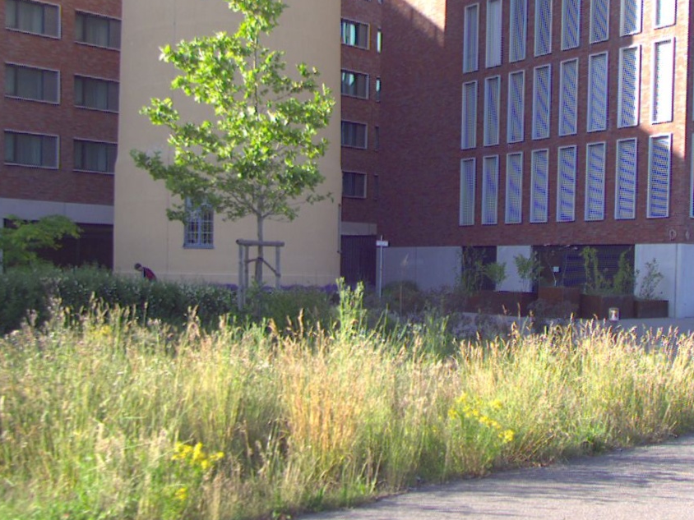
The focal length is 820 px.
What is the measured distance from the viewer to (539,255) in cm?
3445

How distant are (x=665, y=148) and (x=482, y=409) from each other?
26439 mm

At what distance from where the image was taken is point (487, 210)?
36.6 m

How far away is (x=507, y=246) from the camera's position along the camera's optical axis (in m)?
35.6

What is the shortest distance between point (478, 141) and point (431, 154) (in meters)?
2.99

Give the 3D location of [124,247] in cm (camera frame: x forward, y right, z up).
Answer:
(3014, -822, 43)

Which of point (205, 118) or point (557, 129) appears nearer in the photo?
point (205, 118)

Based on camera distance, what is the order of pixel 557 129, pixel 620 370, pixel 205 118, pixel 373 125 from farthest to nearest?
pixel 373 125 → pixel 557 129 → pixel 205 118 → pixel 620 370

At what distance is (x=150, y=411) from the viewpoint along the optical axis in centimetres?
631

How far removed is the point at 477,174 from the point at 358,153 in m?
15.3

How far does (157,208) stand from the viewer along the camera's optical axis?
28991 millimetres

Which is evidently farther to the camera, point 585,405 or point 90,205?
point 90,205

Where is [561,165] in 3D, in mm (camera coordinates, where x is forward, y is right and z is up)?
(33416, 8727, 3695)

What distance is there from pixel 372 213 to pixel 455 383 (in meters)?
44.7

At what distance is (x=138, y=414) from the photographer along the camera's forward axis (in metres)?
6.57

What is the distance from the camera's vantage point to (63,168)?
39.4 meters

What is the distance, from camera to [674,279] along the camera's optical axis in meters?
29.6

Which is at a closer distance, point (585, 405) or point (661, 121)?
point (585, 405)

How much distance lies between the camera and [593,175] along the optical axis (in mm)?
32442

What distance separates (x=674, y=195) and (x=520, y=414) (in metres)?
26.3

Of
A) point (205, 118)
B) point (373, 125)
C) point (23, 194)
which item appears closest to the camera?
point (205, 118)

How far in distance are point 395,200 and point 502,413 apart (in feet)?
113

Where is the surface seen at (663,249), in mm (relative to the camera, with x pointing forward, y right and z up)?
(30865, 11933, 370)
